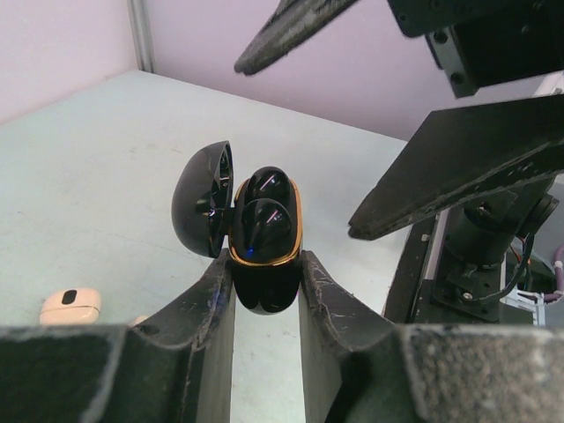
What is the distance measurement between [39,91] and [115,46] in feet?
0.665

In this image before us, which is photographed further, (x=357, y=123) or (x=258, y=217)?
(x=357, y=123)

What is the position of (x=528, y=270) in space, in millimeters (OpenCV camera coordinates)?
(298, 72, 457)

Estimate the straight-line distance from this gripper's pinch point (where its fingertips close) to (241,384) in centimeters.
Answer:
23.6

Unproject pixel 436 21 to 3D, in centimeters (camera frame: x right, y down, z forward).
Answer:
(5.9, -7.2, 14.4)

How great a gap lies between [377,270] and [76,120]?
1.937 feet

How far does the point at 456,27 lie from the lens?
15.2 cm

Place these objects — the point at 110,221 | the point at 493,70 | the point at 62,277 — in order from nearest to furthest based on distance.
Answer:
the point at 493,70 → the point at 62,277 → the point at 110,221

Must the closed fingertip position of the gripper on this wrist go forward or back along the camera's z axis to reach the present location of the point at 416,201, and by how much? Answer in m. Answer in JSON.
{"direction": "back", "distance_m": 0.018}

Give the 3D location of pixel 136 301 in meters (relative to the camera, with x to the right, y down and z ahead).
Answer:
(-0.154, 0.096, 0.397)

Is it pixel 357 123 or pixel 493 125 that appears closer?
pixel 493 125

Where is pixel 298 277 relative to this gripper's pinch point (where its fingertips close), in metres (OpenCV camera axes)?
(0.009, 0.003, -0.029)

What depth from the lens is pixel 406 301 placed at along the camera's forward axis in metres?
0.427

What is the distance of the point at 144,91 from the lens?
792 mm

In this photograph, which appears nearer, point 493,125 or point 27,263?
point 493,125

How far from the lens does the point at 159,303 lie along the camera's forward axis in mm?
398

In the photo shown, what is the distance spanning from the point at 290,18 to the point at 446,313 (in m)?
0.390

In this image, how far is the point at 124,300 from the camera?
39.7 cm

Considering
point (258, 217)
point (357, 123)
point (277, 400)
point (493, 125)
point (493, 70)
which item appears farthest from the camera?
point (357, 123)

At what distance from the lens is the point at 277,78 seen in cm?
78.8

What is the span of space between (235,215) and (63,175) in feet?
1.773

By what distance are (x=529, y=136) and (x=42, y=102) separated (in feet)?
2.723

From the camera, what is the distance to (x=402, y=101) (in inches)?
28.04

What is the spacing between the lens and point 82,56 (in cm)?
76.2

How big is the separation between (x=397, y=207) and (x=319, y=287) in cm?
4.9

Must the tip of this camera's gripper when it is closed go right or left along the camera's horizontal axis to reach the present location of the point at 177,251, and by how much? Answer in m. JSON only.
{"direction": "left", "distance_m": 0.122}

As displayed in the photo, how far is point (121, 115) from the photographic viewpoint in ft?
2.314
